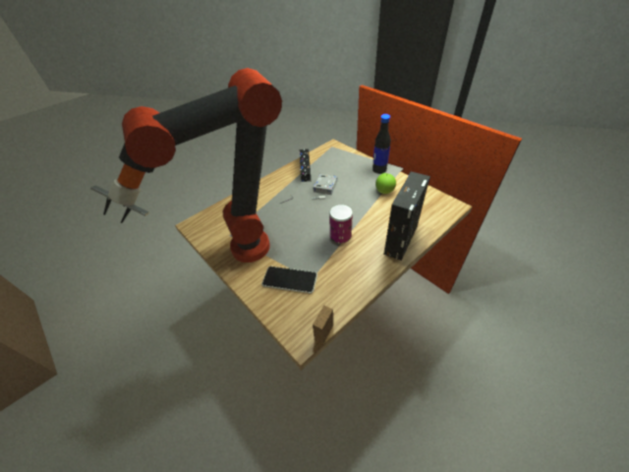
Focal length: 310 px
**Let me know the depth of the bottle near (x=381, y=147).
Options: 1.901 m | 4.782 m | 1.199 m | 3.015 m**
1.199 m

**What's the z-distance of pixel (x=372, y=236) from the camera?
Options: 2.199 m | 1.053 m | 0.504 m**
1.053 m

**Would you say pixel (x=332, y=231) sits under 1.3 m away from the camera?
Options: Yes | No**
Yes

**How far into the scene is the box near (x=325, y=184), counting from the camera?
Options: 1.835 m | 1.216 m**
1.216 m

